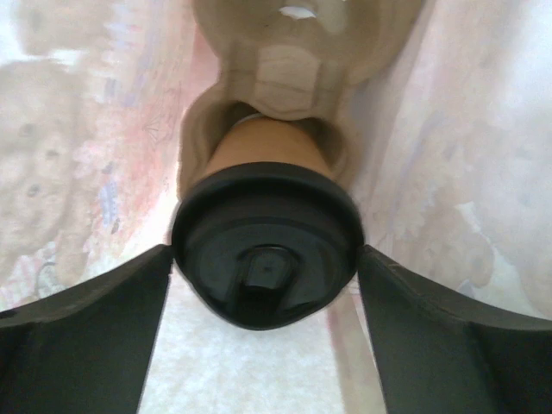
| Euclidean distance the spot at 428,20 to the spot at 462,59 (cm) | 3 |
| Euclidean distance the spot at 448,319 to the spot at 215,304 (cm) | 10 |
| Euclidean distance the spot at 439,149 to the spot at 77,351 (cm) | 19 |
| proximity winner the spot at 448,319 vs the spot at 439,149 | spot at 448,319 |
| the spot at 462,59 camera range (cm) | 17 |
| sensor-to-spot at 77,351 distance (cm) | 8 |
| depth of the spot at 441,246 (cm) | 21 |
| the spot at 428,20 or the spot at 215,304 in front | spot at 215,304 |
